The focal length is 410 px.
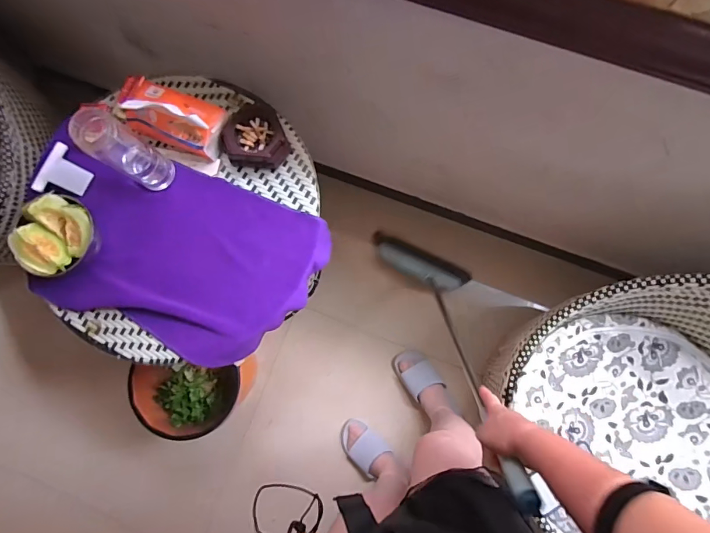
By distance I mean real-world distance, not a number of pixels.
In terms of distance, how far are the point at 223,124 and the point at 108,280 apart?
0.37m

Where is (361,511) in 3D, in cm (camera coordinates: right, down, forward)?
(0.7, 26.7, 44.9)

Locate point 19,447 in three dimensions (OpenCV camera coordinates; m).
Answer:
(-1.164, 0.626, 1.421)

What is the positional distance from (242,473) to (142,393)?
1.494 ft

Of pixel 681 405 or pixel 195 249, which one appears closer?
pixel 195 249

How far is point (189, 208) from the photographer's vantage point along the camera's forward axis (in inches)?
30.83

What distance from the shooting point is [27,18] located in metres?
1.23

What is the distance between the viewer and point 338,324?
1.41 metres

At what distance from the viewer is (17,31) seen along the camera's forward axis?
1285 millimetres

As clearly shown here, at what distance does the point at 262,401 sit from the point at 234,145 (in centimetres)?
85.6

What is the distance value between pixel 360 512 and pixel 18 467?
5.186 ft

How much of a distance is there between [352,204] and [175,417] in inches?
31.55

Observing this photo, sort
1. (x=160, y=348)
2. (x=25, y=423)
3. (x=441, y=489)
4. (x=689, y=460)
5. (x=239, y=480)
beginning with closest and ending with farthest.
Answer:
1. (x=441, y=489)
2. (x=160, y=348)
3. (x=689, y=460)
4. (x=239, y=480)
5. (x=25, y=423)

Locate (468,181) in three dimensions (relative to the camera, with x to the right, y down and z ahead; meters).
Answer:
(0.305, -0.229, 1.101)

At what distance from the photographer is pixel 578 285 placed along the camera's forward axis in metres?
1.31

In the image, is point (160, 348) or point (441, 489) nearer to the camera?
point (441, 489)

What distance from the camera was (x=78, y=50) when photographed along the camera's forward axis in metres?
1.26

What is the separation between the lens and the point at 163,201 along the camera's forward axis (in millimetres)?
792

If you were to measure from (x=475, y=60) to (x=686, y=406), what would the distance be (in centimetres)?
83.0

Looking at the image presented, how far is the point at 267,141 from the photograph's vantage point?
2.555 ft

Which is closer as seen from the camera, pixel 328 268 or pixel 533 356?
pixel 533 356

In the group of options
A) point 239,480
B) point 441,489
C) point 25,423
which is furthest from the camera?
point 25,423

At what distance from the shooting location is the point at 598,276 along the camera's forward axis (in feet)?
4.12
